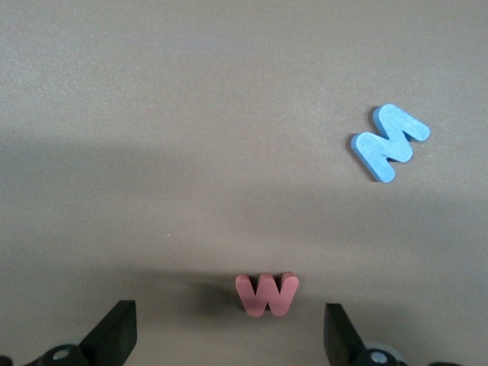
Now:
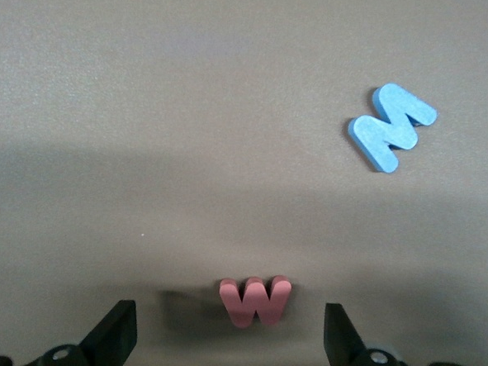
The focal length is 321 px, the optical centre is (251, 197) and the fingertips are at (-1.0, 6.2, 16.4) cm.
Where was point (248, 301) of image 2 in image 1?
[261, 294]
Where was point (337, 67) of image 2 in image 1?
[342, 88]
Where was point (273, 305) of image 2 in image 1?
[283, 298]
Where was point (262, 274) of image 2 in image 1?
[273, 270]
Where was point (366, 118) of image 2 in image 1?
[367, 135]
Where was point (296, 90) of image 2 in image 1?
[305, 109]
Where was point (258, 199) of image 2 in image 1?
[268, 202]
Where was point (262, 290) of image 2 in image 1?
[273, 285]
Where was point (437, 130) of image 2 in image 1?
[430, 144]
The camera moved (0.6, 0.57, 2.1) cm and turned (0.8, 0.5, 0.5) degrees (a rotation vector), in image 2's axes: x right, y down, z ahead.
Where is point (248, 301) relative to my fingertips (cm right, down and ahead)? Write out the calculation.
In image 1: (261, 294)
Lens distortion: small
Corrected for the turn = (261, 294) rotated by (-0.8, -0.5, -0.5) degrees = (259, 299)
Parallax in x = 259 - 248 = 11 px
Pixels from centre = 259 - 251 = 8 px
Depth = (focal length · move right - pixels from centre · move ahead) / parallax = (321 · 0.6 - 8 · 2.1) / 11 = (192.6 - 16.8) / 11 = 175.8 / 11 = 16.0 cm
Right of the camera = (x - centre x) · depth / focal length = (248 - 251) · 16.0 / 321 = -0.1 cm
Down from the camera = (y - centre y) · depth / focal length = (301 - 197) · 16.0 / 321 = 5.2 cm
From the fingertips = (right, down, depth) - fingertips = (-0.1, 5.2, 16.0) - (-1.0, 6.2, 16.4) = (0.9, -1.0, -0.4) cm
If I closed now, would that point be between the fingertips? maybe
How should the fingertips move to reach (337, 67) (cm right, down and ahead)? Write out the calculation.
In image 1: (342, 88)
Lens distortion: small
Corrected for the turn = (342, 88) rotated by (-0.8, -0.5, -0.5) degrees = (338, 92)
Parallax in y = 92 - 67 = 25 px
Pixels from centre = 92 - 197 = -105 px
Depth = (focal length · move down - pixels from centre · move ahead) / parallax = (321 · 0.57 - (-105) · 2.1) / 25 = (182.97 - (-220.5)) / 25 = 403.47 / 25 = 16.1 cm
Right of the camera = (x - centre x) · depth / focal length = (337 - 251) · 16.1 / 321 = 4.3 cm
Down from the camera = (y - centre y) · depth / focal length = (67 - 197) · 16.1 / 321 = -6.5 cm
From the fingertips = (right, down, depth) - fingertips = (4.3, -6.5, 16.1) - (-1.0, 6.2, 16.4) = (5.3, -12.7, -0.3) cm
If I closed now, would that point be between the fingertips? no
